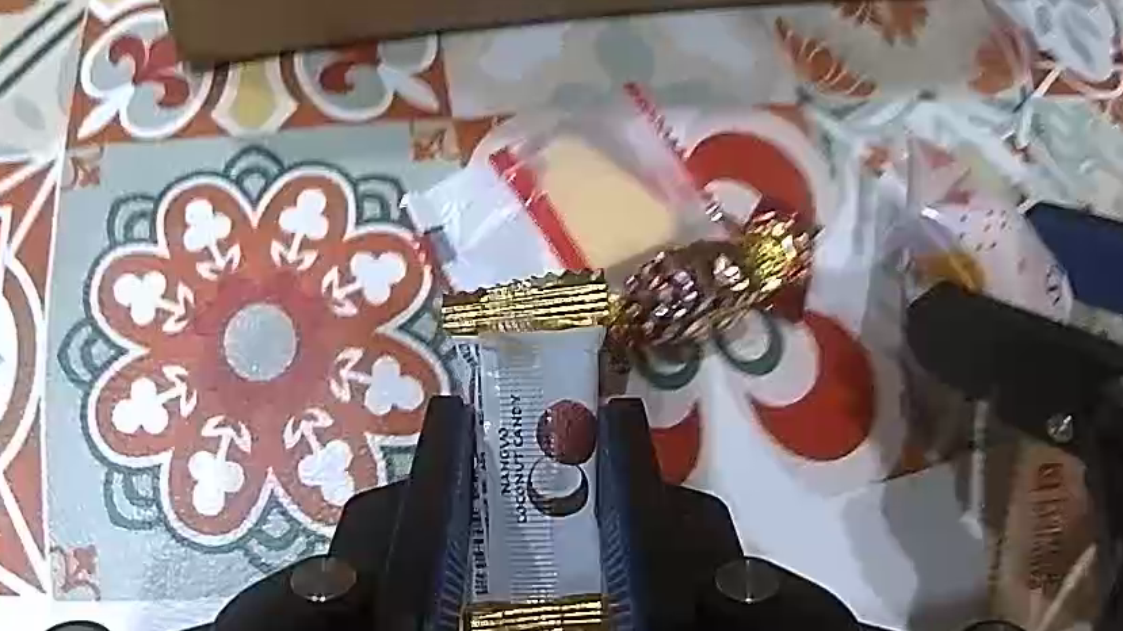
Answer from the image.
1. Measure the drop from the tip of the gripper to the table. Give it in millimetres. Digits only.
25
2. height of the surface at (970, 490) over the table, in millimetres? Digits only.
0
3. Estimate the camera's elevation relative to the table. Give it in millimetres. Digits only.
155
